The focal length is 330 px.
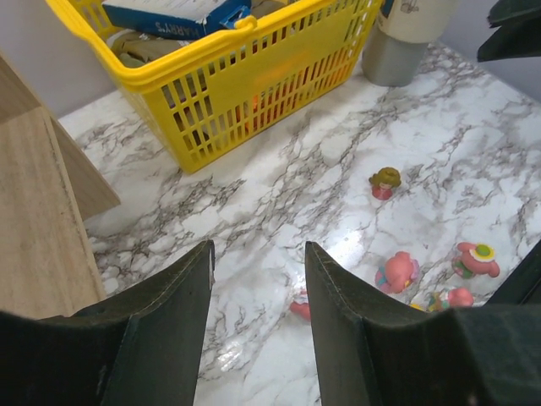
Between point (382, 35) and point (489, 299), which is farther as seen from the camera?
point (382, 35)

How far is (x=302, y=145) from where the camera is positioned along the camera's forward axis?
1.934 ft

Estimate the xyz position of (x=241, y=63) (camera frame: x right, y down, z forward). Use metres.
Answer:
(-0.040, -0.181, 0.417)

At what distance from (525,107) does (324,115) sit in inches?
15.64

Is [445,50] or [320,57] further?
[445,50]

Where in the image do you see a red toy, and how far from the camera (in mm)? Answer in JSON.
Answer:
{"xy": [299, 306], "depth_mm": 412}

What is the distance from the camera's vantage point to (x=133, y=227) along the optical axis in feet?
1.676

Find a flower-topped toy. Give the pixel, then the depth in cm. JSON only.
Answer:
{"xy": [475, 258], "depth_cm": 43.9}

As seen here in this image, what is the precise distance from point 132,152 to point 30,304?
377 mm

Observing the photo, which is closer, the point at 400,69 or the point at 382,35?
the point at 382,35

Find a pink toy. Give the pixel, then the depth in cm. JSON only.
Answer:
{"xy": [397, 271], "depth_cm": 42.9}

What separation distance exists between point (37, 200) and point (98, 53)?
17.3cm

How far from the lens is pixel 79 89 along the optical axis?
60.8cm

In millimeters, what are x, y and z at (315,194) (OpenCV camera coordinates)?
(70, -20, 543)

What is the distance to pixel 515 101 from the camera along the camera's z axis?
2.125 ft

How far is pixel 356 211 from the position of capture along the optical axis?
20.83 inches

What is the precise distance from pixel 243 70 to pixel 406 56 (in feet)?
1.109

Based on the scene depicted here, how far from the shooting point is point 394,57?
1.965ft

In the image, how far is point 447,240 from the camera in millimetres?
507

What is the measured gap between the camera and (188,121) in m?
0.439

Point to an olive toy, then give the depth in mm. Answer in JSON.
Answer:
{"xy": [385, 182], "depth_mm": 505}
